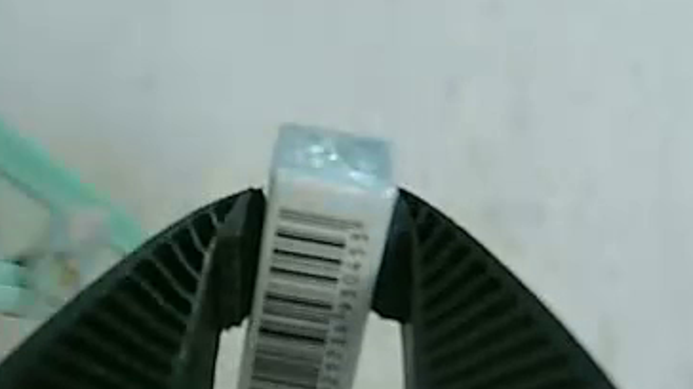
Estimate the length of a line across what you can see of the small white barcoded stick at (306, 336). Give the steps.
Physical size ~ 1.7 cm
Endpoints: (250, 328), (361, 345)
Size in pixels = sqrt((361 - 250)**2 + (345 - 328)**2) = 112 px
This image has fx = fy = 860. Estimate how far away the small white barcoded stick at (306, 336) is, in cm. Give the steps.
Distance from the camera = focal length * physical size / size in pixels = 860 * 1.7 / 112 = 13.1 cm
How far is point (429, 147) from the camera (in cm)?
34.5
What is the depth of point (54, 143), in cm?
37.1
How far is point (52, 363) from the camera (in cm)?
9.3
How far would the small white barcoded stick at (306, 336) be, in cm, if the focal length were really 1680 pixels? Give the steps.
Distance from the camera = focal length * physical size / size in pixels = 1680 * 1.7 / 112 = 25.5 cm
